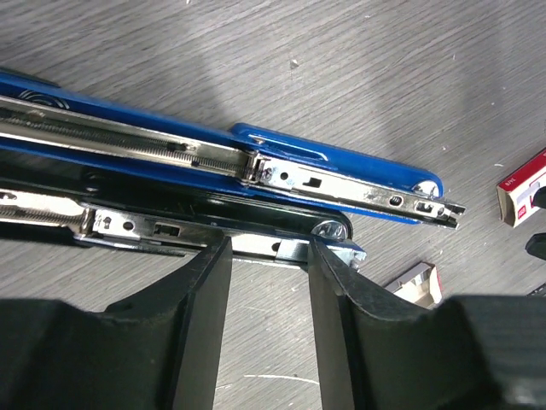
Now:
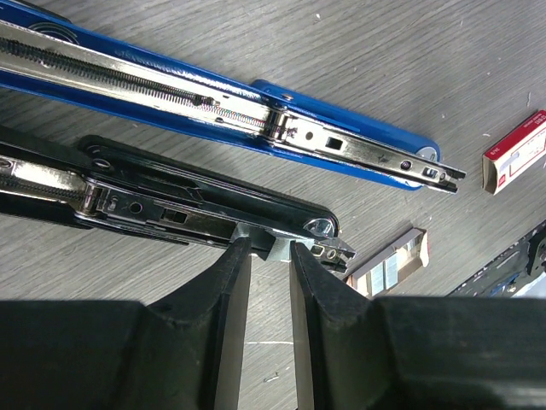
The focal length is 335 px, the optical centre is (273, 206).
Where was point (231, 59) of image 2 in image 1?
[210, 106]
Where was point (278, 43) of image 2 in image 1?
[256, 90]
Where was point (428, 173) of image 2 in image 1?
[424, 208]
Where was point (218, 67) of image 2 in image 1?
[198, 114]
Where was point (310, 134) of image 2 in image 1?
[284, 174]
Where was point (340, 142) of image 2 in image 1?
[319, 180]
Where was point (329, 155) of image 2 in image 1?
[308, 194]
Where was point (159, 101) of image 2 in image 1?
[136, 152]
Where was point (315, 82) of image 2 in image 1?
[297, 122]
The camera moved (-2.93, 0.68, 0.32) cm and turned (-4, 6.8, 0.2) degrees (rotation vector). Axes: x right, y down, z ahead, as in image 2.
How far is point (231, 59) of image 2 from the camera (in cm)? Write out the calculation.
In image 1: (210, 106)
Lens distortion: small
With the camera's turn undone = (210, 106) rotated by (4, -6.8, -0.2) degrees = (165, 77)
Parallax in x = 165 − 231 = -66 px
Pixels from centre = 165 − 273 = -108 px
Depth = (focal length × move right − pixels from centre × move ahead) ÷ parallax = (335 × (-2.93) − (-108) × 0.32) ÷ (-66) = (-981.55 − (-34.56)) ÷ (-66) = -946.99 ÷ (-66) = 14.3 cm
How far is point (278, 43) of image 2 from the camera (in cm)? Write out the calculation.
In image 1: (256, 90)
Lens distortion: small
With the camera's turn undone = (256, 90) rotated by (4, -6.8, -0.2) degrees = (214, 61)
Parallax in x = 214 − 278 = -64 px
Pixels from centre = 214 − 273 = -59 px
Depth = (focal length × move right − pixels from centre × move ahead) ÷ parallax = (335 × (-2.93) − (-59) × 0.32) ÷ (-64) = (-981.55 − (-18.88)) ÷ (-64) = -962.67 ÷ (-64) = 15.0 cm
